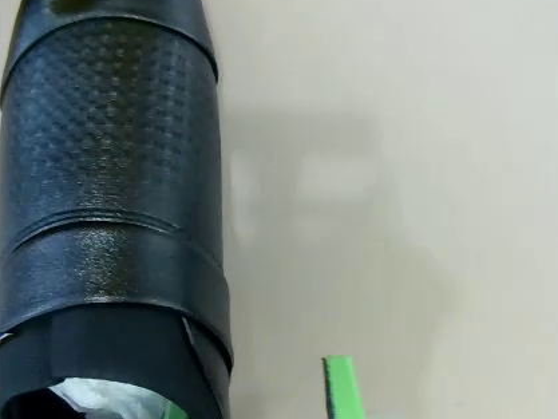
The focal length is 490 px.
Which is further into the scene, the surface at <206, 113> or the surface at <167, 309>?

It's the surface at <206, 113>.

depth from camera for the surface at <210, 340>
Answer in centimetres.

12.8 cm or so.

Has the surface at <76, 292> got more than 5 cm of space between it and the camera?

yes

